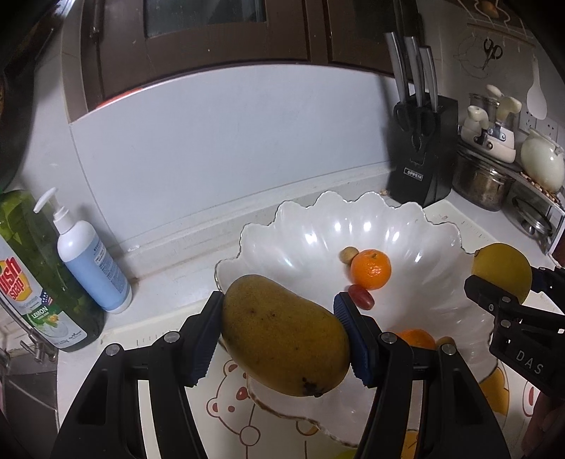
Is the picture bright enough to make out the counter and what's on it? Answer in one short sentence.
Yes, the counter is well lit and the things on it are easy to see.
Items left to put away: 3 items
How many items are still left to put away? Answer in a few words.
3 items
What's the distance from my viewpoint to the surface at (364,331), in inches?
3.1 inches
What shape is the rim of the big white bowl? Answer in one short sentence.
The rim is rounded with a wavy, scalloped edge.
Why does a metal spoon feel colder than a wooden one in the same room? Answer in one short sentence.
Metal conducts heat away from your hand faster than wood does.
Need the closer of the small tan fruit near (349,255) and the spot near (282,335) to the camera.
the spot near (282,335)
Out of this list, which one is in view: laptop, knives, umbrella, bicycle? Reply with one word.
Knives
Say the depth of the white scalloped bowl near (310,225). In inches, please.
10.7 inches
